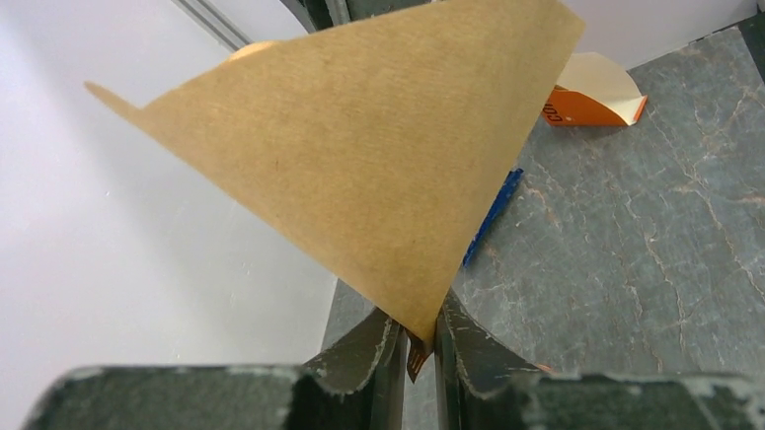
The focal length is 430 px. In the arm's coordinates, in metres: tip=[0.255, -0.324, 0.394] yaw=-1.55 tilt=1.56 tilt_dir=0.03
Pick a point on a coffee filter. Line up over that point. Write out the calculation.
Coffee filter: at (365, 168)
Spot straight below the gripper: (420, 290)
Gap right in the image ≈ 0.024 m (as if seen from straight overhead; perspective puts the point's pixel left of the landing spot)
Gap up in the image ≈ 0.002 m
Image right, in the arm's axes = (cos(yaw), sin(yaw)) = (cos(-1.55), sin(-1.55)) = (0.021, -1.000)
Image up, in the arm's axes = (-sin(yaw), cos(yaw)) = (1.000, 0.021)
Move = gap right × image right + gap up × image up = 0.024 × (0.021, -1.000) + 0.002 × (1.000, 0.021) = (0.003, -0.024) m
Goal = tip + move = (0.255, -0.324) + (0.003, -0.024) = (0.258, -0.348) m
Distance to move = √(0.003² + (-0.024)²) = 0.024 m
Lined up before moving (within 0.02 m)? 0.024 ≥ 0.02, so no
